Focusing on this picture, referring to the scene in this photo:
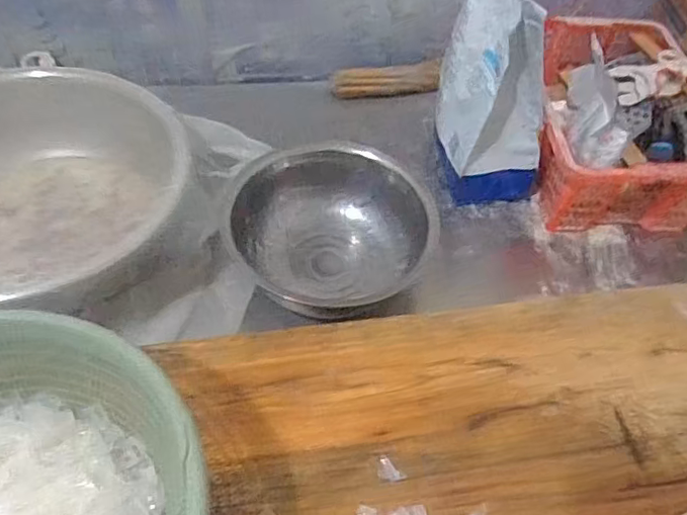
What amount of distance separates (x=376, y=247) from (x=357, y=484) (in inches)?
13.73

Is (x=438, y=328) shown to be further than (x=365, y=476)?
Yes

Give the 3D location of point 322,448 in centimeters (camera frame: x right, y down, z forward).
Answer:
(-2.0, 18.2, 52.2)

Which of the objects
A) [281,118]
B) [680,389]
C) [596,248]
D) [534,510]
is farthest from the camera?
[281,118]

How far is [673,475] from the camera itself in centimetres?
52.7

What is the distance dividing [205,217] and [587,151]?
18.94 inches

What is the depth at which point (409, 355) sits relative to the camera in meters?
0.590

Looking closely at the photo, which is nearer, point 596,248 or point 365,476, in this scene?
point 365,476

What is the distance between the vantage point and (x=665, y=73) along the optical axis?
829 mm

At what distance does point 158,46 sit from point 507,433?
79.8 centimetres

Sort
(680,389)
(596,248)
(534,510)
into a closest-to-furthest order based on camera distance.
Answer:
(534,510) < (680,389) < (596,248)

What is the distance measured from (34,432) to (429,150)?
69.2 centimetres

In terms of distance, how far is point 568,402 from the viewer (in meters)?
0.571

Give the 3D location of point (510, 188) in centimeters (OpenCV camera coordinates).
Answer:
(24.8, -10.0, 85.9)

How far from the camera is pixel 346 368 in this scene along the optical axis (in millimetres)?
574

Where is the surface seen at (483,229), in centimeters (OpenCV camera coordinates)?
(20.0, -3.9, 82.5)

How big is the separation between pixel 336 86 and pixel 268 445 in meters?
0.653

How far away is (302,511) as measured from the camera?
0.487 meters

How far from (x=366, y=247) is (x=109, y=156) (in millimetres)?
366

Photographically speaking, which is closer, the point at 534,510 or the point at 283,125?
the point at 534,510

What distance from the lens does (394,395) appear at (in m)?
0.560

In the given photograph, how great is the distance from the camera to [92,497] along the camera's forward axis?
0.424 meters

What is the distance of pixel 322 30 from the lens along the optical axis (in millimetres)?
950
